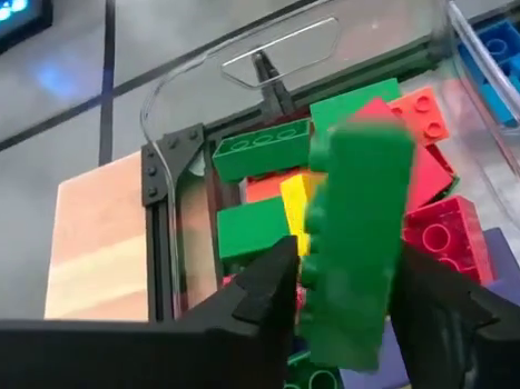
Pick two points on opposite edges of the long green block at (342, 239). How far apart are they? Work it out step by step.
Physical size ≈ 2.0 cm
Edge pixels: (310, 235), (399, 248)
Size in the image = √((399 − 310)² + (248 − 235)²) = 90 px
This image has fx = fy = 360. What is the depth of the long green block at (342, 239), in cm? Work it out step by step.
Distance = focal length × physical size / size in the image = 360 × 2.0 / 90 = 8.0 cm
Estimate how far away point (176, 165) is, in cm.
30.0
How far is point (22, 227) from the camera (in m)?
1.69
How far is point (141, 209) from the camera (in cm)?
32.1
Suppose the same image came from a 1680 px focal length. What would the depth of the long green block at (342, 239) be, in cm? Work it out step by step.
Distance = focal length × physical size / size in the image = 1680 × 2.0 / 90 = 37.3 cm
